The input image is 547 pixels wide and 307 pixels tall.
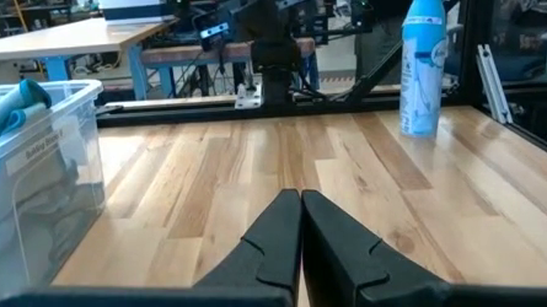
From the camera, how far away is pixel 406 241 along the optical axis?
1.265ft

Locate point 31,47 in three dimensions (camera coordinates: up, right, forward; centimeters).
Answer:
(42.5, -96.8, 154.9)

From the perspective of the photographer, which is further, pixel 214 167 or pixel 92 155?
pixel 214 167

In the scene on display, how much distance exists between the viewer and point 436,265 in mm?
352

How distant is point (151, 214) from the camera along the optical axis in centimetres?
45.9

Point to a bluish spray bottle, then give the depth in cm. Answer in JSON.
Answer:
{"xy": [425, 52], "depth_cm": 56.7}

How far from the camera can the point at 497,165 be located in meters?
0.52

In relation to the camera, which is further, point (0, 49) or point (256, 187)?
point (0, 49)

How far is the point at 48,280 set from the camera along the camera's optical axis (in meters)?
0.36

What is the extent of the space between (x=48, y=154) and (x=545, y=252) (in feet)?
1.48

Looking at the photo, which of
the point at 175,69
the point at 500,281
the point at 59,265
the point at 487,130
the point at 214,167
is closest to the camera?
the point at 500,281

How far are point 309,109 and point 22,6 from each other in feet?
13.10

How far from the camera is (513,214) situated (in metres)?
0.42

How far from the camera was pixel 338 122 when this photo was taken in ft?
2.32

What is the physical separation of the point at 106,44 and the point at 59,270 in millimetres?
1355

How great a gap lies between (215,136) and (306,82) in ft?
0.69

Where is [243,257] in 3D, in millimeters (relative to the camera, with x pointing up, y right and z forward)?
(-17, -5, 67)

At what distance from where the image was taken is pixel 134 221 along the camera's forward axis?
448mm
